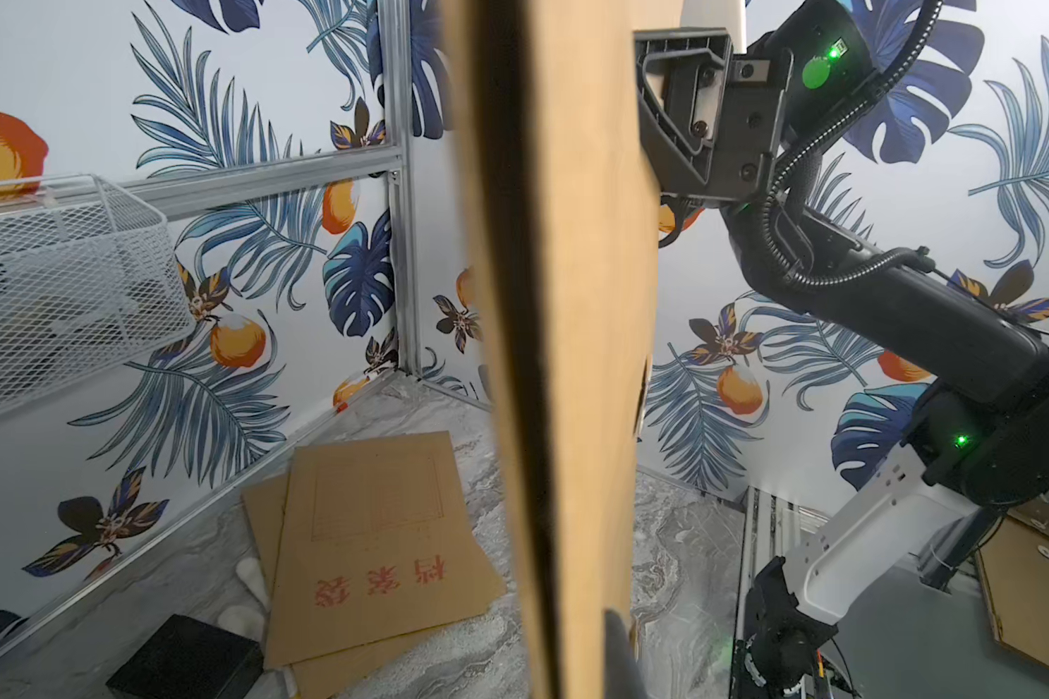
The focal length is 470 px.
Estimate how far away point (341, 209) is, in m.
0.77
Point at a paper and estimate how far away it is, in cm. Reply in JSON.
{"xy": [383, 562], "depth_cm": 62.0}
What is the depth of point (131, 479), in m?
0.57
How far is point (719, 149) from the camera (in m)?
0.24
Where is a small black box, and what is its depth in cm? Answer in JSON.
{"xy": [190, 673], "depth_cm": 45.8}
